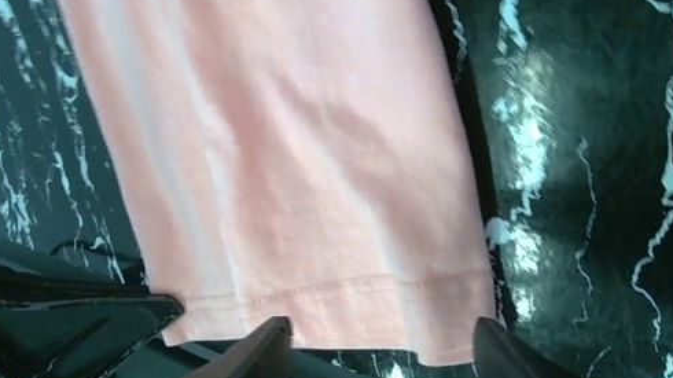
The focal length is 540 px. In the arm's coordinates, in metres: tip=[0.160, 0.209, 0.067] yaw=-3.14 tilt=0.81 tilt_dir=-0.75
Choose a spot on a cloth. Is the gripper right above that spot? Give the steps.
Cloth: at (264, 63)
Going straight down, the gripper lands at: (456, 285)
Gap right in the image ~ -0.092 m
Gap up in the image ~ 0.070 m
Image right, in the arm's axes = (cos(yaw), sin(yaw)) = (cos(-3.14), sin(-3.14)) = (-1.000, -0.002)
Image up, in the arm's axes = (-sin(yaw), cos(yaw)) = (0.002, -1.000)
Move = gap right * image right + gap up * image up = -0.092 * (-1.000, -0.002) + 0.070 * (0.002, -1.000) = (0.092, -0.070) m
Target = tip + move = (0.160, 0.209) + (0.092, -0.070) = (0.252, 0.139) m
Length of the move = sqrt(0.092**2 + (-0.070)**2) = 0.116 m
Lined up (within 0.02 m)? 0.116 >= 0.02, so no
